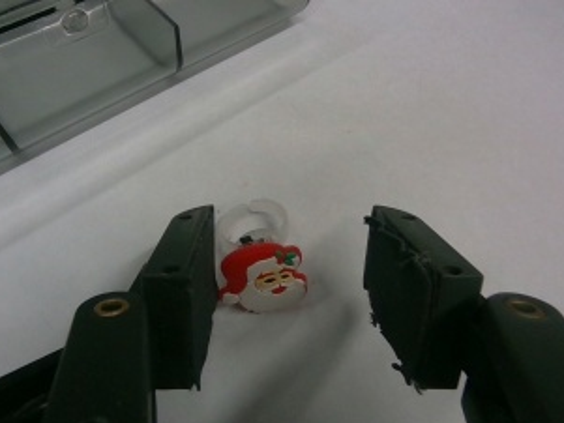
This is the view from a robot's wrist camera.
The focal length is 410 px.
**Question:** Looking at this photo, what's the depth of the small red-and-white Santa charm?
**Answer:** 10.1 centimeters

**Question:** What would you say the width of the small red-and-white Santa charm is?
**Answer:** 2.1 centimeters

